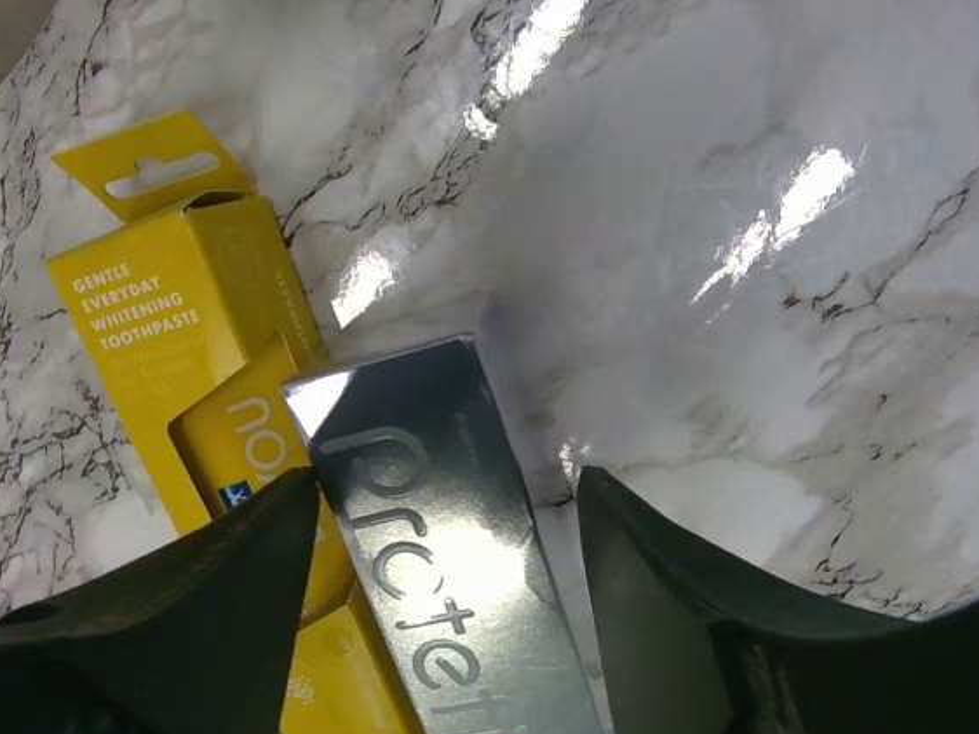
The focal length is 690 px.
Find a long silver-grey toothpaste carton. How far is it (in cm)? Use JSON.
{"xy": [411, 455], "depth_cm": 13.9}
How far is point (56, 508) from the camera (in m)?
0.21
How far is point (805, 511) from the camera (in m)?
0.18
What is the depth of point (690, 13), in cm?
14.4
